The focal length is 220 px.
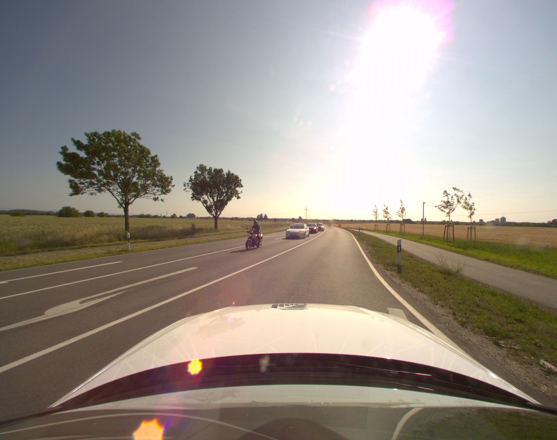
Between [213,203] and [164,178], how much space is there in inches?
432

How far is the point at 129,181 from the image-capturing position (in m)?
20.6

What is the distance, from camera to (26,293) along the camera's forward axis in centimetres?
478

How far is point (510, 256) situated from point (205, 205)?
32211 millimetres

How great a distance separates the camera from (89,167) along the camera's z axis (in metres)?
18.3

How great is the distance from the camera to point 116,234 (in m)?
19.8

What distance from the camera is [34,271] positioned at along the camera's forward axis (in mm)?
7237

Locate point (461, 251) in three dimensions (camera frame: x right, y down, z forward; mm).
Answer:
(11661, 1956, 13406)

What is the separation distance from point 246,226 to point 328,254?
124 ft

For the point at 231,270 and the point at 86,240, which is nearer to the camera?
the point at 231,270

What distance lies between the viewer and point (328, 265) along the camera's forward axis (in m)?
7.71

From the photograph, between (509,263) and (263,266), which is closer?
(263,266)

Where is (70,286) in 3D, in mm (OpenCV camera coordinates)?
(-4878, 1560, 5324)

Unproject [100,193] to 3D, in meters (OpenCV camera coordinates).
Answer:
(-17.19, -2.49, 21.78)

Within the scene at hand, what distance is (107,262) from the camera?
863 centimetres

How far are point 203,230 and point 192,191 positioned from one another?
6624mm

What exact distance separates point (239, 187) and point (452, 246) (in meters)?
28.2

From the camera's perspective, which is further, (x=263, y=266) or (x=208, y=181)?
(x=208, y=181)

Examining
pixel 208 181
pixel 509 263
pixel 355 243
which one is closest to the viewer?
pixel 509 263

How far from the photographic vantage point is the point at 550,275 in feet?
24.1

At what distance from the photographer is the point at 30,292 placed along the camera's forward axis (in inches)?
190

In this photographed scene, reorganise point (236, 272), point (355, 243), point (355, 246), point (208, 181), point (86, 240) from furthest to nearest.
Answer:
point (208, 181) → point (86, 240) → point (355, 243) → point (355, 246) → point (236, 272)

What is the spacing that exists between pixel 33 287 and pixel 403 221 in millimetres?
38777
